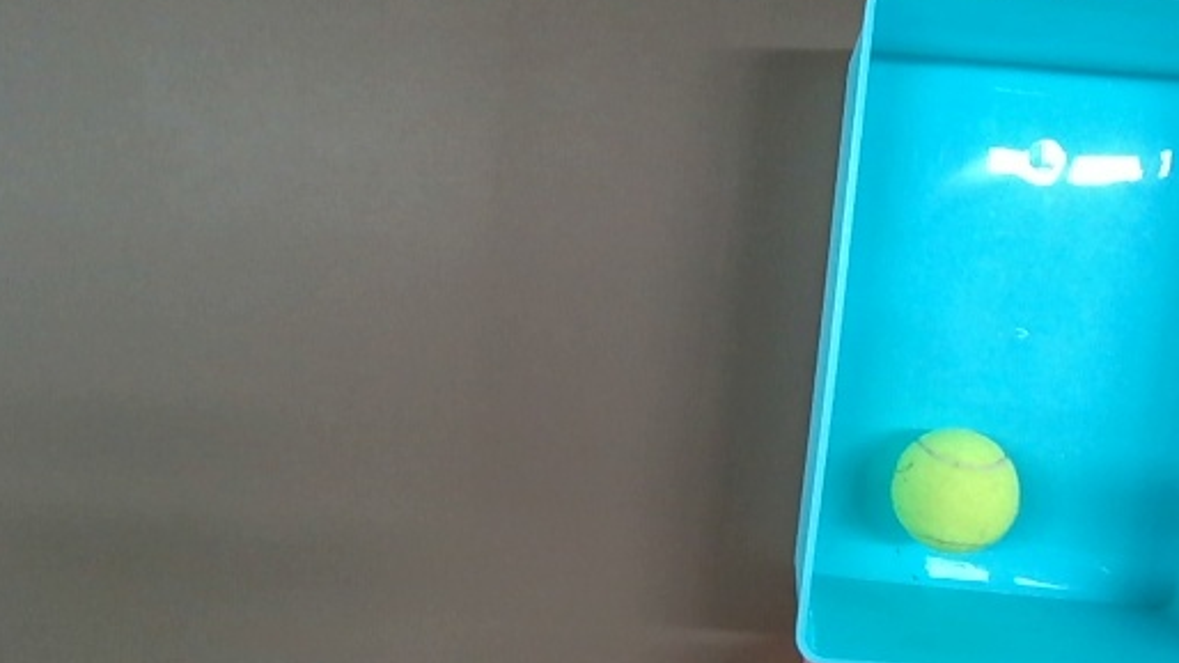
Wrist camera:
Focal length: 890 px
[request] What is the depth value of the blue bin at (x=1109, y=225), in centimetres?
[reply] 48.2 centimetres
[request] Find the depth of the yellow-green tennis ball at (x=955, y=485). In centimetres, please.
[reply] 44.9 centimetres
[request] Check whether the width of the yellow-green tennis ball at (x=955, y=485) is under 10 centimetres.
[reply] yes
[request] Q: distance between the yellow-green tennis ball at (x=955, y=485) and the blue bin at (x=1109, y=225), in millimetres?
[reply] 171 millimetres
